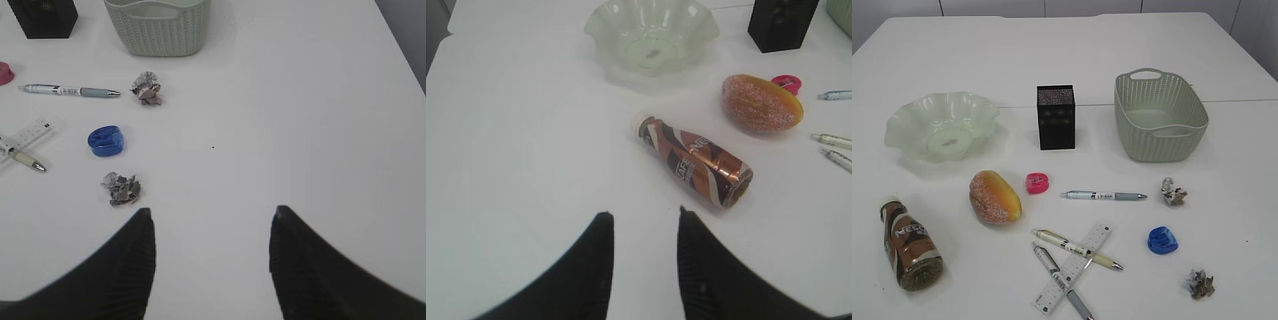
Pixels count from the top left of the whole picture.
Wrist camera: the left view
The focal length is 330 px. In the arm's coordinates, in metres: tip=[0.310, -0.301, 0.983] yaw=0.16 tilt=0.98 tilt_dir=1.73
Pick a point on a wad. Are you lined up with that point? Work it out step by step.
Wad: pixel (121, 189)
Spot straight below the gripper: (207, 300)
Offset right in the picture ≈ -0.093 m
Offset up in the picture ≈ 0.111 m
Picture right, in the arm's axes = (cos(yaw), sin(yaw)) = (cos(0.16), sin(0.16)) = (0.987, 0.159)
Picture up, in the arm's axes = (-sin(yaw), cos(yaw)) = (-0.159, 0.987)
Move = offset right · picture right + offset up · picture up = -0.093 · (0.987, 0.159) + 0.111 · (-0.159, 0.987) = (-0.109, 0.095) m
Goal = tip + move = (0.310, -0.301) + (-0.109, 0.095) = (0.201, -0.206) m
Length of the move = √((-0.109)² + 0.095²) = 0.145 m
Lined up (within 0.02 m)? 0.145 ≥ 0.02, so no
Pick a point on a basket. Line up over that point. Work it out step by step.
Basket: pixel (158, 25)
Spot straight below the gripper: (207, 300)
Offset right in the picture ≈ -0.067 m
Offset up in the picture ≈ 0.353 m
Picture right, in the arm's axes = (cos(yaw), sin(yaw)) = (cos(0.16), sin(0.16)) = (0.987, 0.159)
Picture up, in the arm's axes = (-sin(yaw), cos(yaw)) = (-0.159, 0.987)
Move = offset right · picture right + offset up · picture up = -0.067 · (0.987, 0.159) + 0.353 · (-0.159, 0.987) = (-0.122, 0.338) m
Goal = tip + move = (0.310, -0.301) + (-0.122, 0.338) = (0.188, 0.037) m
Length of the move = √((-0.122)² + 0.338²) = 0.359 m
Lined up before moving (within 0.02 m)? 0.359 ≥ 0.02, so no
